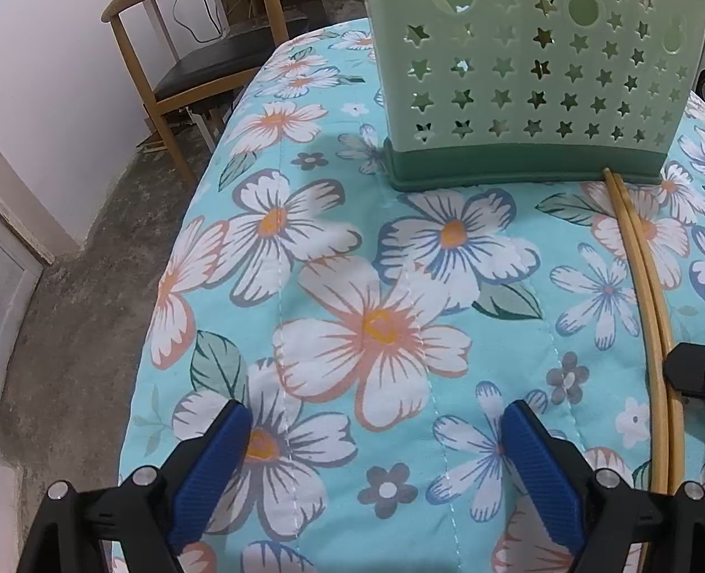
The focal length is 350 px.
> Where along the depth axis is the worktop at pixel <382, 331>, counting from the camera? No need to be exact. Spell it out.
twelve centimetres
> Tell me how far it is between the spot at pixel <437, 118> and the worktop at pixel <382, 331>. No need to be exact. Spell it out.
ten centimetres
> The spot at pixel <441, 45> is how far from the camera? No need to be exact. Spell it out.
eleven centimetres
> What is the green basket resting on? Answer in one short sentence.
The green basket is on a blue cloth with a flower pattern.
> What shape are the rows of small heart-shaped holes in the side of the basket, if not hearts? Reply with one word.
Stars
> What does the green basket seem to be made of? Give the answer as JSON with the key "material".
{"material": "plastic"}
